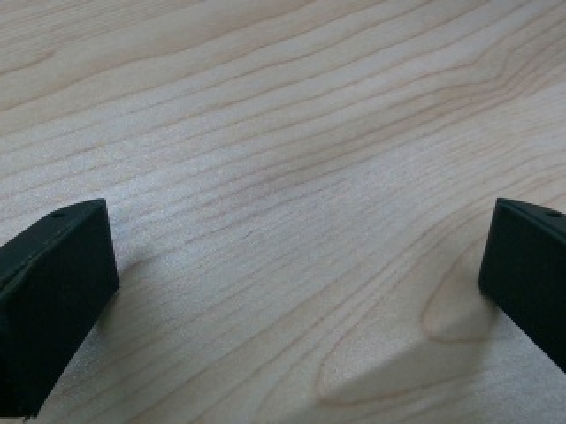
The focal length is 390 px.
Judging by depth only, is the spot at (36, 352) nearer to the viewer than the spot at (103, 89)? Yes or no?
Yes.
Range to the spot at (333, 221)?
13.3 cm.
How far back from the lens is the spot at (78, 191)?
13.6 cm.
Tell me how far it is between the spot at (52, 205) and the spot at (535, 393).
16.4 cm.
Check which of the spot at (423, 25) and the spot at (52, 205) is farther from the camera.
The spot at (423, 25).
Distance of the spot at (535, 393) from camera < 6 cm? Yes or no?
No.
